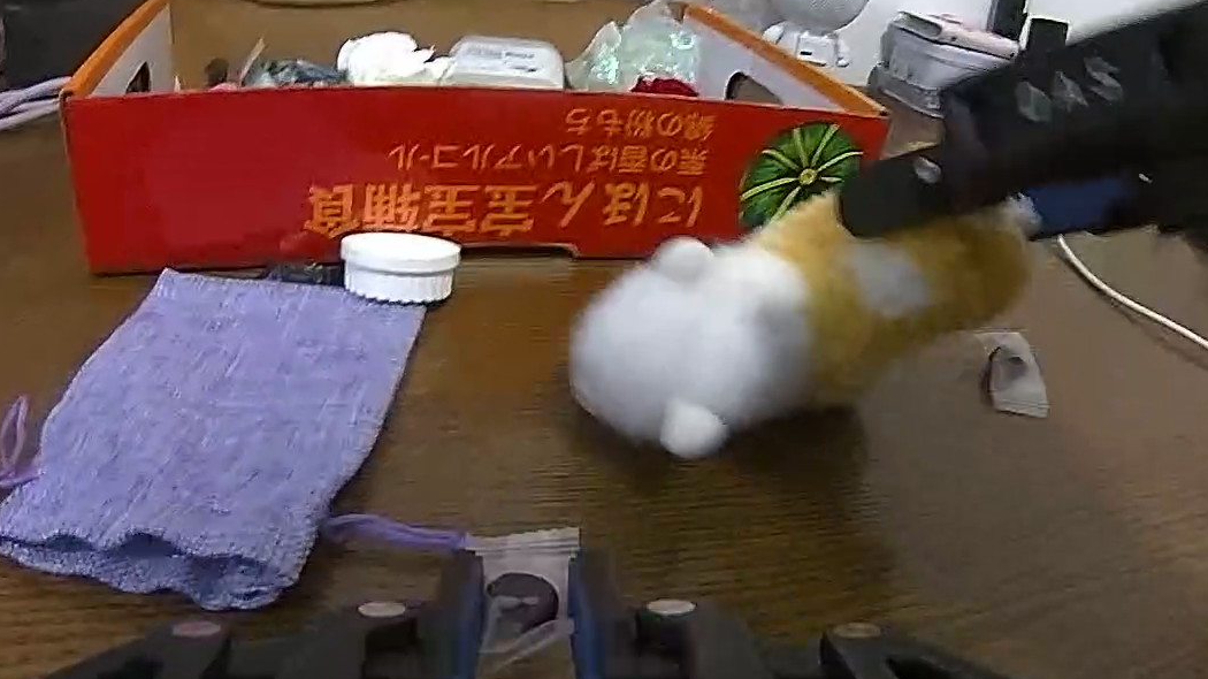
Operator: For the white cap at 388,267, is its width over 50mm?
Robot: No.
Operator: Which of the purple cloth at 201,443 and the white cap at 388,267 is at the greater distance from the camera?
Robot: The white cap.
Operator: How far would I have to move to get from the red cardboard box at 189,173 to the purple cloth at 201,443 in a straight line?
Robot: 0.115m.
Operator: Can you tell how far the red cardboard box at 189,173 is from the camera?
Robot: 0.282m.
